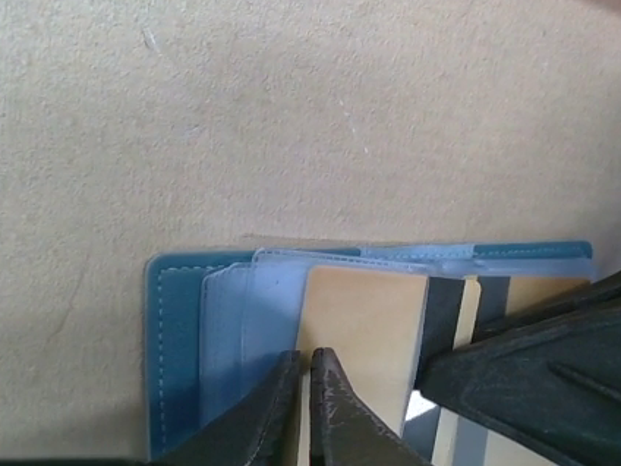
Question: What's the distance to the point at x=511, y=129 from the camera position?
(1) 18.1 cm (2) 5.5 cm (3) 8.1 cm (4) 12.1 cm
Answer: 1

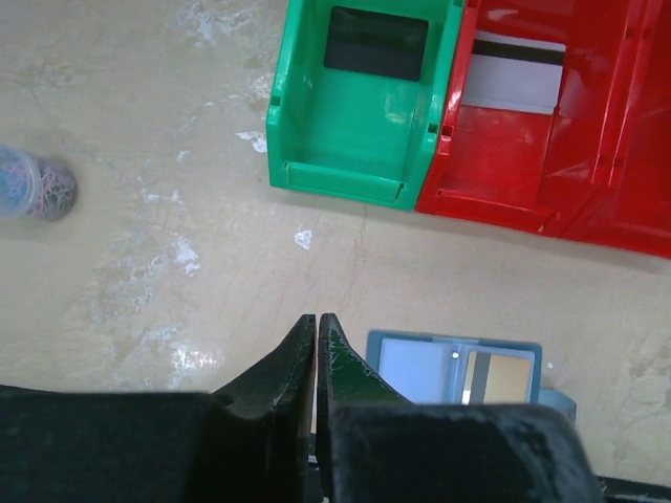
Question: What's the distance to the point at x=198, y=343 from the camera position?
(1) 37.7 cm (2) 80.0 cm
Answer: 1

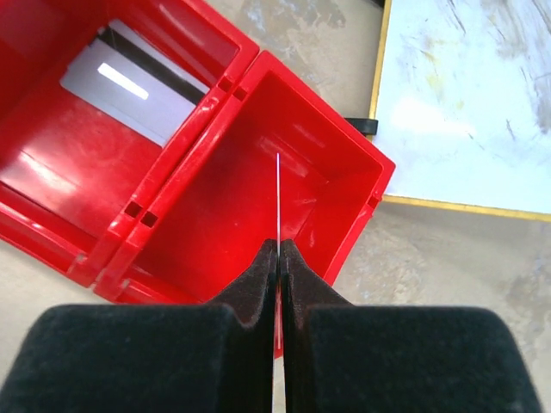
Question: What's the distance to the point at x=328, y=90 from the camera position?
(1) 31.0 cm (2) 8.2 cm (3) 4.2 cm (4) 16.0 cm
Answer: 1

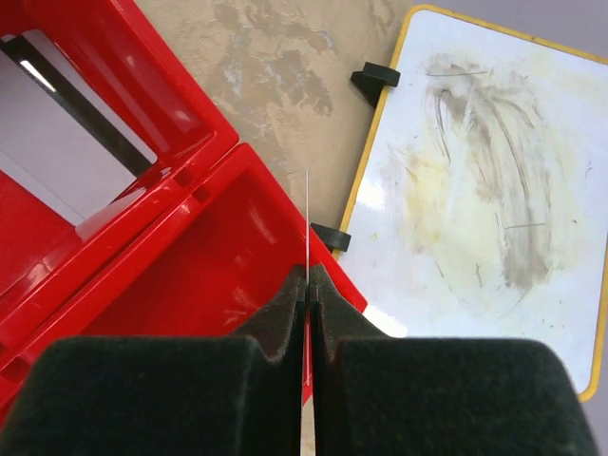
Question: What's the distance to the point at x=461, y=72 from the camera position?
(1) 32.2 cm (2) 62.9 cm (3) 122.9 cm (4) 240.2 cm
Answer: 1

